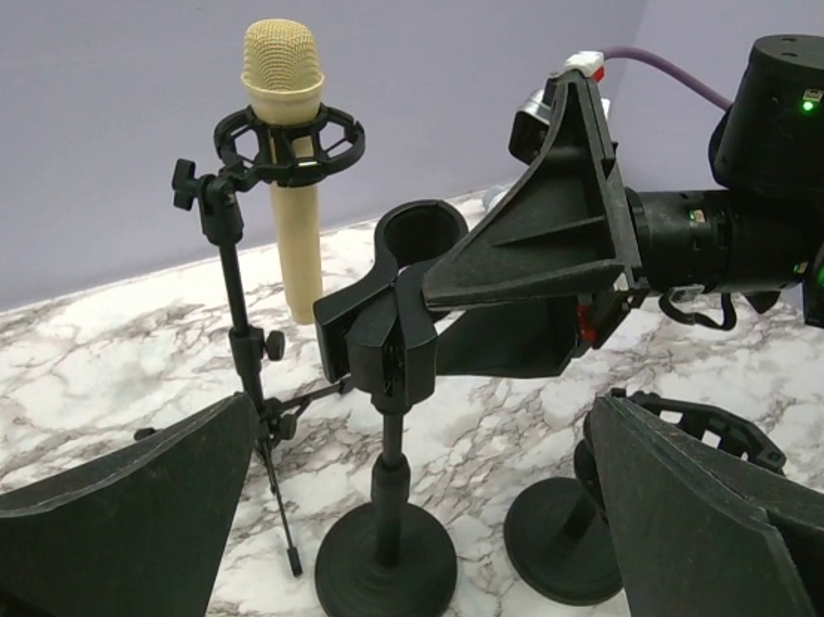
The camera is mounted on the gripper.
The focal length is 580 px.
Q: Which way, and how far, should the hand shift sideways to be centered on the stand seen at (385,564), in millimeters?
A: Taken left-right from the claw, the stand seen at (385,564) is located 43 millimeters to the left.
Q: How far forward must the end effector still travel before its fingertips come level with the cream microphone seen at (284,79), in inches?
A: Counting only the direction the gripper points, the cream microphone seen at (284,79) is ahead of the jaw tips by 10.2 inches.
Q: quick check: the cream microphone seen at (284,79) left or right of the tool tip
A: With respect to the fingers, the cream microphone seen at (284,79) is located on the left.
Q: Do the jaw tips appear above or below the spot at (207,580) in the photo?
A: In the photo, the jaw tips are above the spot at (207,580).
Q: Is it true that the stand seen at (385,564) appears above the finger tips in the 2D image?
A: No.
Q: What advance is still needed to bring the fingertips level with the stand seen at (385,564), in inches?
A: The approach depth from the fingertips to the stand seen at (385,564) is about 2.7 inches.
